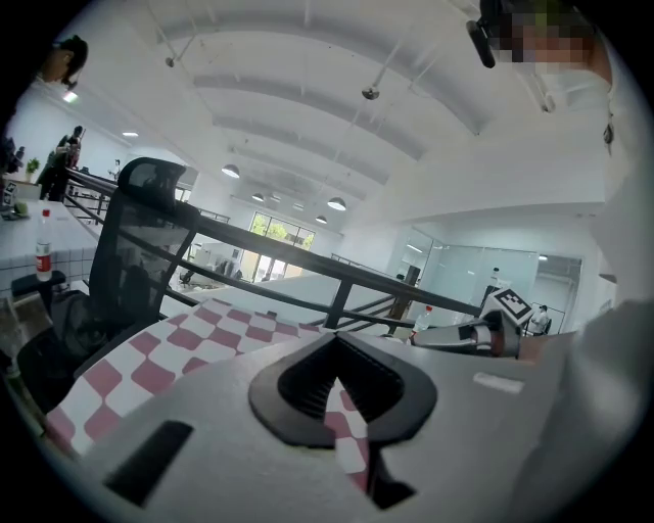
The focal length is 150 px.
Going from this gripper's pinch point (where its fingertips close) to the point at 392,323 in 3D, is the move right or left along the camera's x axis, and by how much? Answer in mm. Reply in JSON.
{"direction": "right", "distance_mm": 362}

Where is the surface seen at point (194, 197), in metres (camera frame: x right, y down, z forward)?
(-4.531, -2.095, 3.915)

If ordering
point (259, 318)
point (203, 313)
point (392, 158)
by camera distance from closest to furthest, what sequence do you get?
point (203, 313), point (259, 318), point (392, 158)

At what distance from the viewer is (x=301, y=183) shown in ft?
16.969

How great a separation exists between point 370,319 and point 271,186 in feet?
20.694

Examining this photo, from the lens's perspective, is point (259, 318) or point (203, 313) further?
point (259, 318)

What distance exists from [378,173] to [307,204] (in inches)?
120.31

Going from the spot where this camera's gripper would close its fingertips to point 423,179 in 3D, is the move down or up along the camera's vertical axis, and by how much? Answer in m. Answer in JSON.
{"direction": "up", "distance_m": 1.744}

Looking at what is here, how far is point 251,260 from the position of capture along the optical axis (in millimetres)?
5760

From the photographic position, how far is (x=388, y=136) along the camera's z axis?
8.573 feet

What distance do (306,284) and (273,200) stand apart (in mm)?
4910

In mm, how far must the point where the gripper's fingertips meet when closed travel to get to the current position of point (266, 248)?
613

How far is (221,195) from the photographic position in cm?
493.3

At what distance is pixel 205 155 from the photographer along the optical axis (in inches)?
135.81

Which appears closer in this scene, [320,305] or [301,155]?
[320,305]

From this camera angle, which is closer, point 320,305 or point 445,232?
point 320,305

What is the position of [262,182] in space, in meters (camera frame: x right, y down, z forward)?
(-2.720, -3.077, 5.372)

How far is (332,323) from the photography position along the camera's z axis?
0.760 meters

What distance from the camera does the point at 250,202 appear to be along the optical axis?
216.13 inches

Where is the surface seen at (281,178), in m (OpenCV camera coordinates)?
(-1.813, -2.993, 5.061)

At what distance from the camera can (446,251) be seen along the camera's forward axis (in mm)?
3816

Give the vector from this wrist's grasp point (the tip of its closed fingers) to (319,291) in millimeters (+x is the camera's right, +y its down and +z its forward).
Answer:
(-180, 377, 2009)

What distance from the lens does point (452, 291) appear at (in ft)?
10.931

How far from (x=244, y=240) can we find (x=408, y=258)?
4.172 m

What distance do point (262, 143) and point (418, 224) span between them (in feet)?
15.425

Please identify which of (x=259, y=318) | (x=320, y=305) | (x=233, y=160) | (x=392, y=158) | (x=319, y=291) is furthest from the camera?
(x=233, y=160)

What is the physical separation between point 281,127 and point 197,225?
4.248 meters
